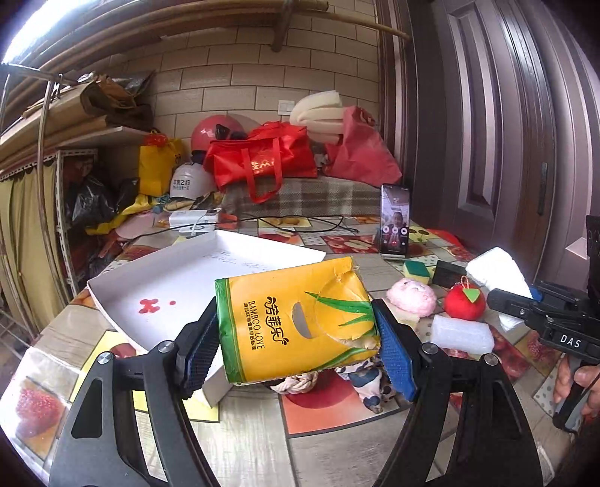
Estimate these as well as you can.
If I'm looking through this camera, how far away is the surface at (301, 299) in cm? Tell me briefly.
The camera sees the surface at (301, 299) at a depth of 10.2 centimetres.
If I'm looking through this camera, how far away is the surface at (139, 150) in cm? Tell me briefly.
The camera sees the surface at (139, 150) at a depth of 70.8 centimetres.
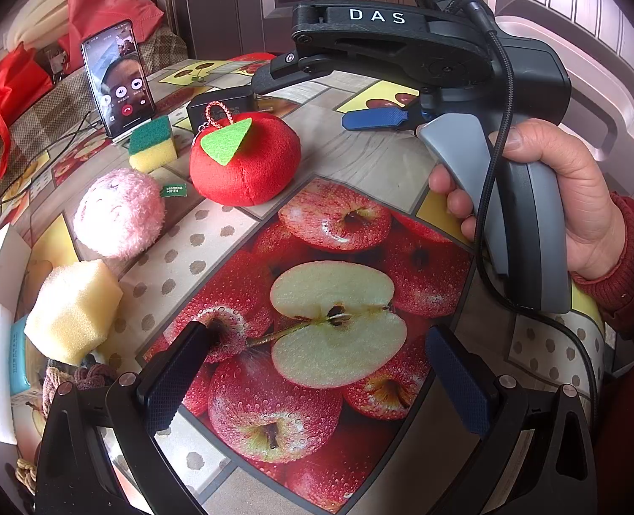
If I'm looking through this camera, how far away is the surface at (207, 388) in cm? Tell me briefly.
The camera sees the surface at (207, 388) at a depth of 9.7 centimetres.
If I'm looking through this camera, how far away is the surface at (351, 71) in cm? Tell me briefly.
The camera sees the surface at (351, 71) at a depth of 9.8 centimetres.
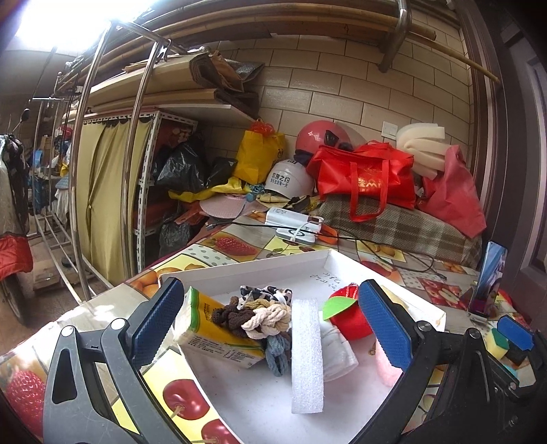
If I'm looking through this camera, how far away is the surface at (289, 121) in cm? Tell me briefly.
The camera sees the surface at (289, 121) at a depth of 101.6 centimetres.
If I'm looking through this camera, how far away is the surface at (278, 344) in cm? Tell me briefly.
The camera sees the surface at (278, 344) at a depth of 13.9 centimetres.
